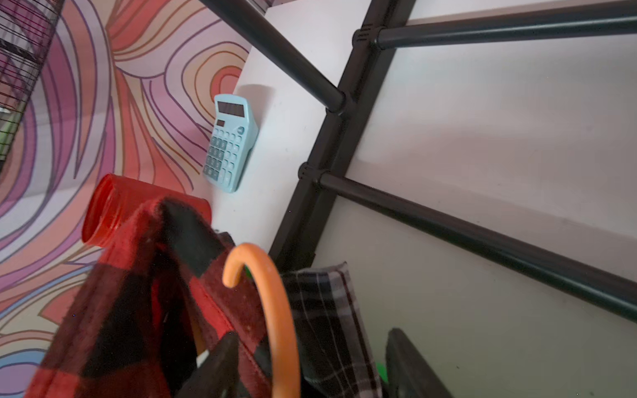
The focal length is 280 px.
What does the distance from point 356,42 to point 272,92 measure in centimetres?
19.5

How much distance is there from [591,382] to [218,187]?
48.6cm

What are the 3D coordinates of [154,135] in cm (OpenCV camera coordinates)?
(-32.4, -11.8, 54.2)

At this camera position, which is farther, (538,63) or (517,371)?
(538,63)

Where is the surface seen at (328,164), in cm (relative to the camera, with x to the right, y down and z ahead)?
(1.1, -3.6, 31.0)

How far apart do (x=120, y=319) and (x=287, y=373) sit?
0.300ft

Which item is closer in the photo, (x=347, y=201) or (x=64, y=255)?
(x=347, y=201)

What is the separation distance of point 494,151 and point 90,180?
2.027 feet

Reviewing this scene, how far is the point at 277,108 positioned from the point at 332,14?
15.7 cm

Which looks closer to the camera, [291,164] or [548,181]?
[548,181]

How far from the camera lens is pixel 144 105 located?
1.690 feet

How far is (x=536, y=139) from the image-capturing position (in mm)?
211

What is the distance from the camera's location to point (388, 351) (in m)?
0.088

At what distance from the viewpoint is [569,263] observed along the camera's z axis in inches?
6.45

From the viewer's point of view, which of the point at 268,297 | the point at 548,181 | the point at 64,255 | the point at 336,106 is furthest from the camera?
the point at 64,255

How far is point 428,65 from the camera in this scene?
0.286 metres

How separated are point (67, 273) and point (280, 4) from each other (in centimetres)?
61.5

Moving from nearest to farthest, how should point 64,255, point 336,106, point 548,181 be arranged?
point 548,181 < point 336,106 < point 64,255

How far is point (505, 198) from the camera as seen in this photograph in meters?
0.216

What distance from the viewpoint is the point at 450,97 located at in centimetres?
26.3

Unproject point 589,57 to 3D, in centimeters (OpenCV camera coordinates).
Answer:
(19.7, -9.6, 20.1)

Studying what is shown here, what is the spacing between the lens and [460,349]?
8.44 inches

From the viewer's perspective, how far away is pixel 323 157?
30.7cm
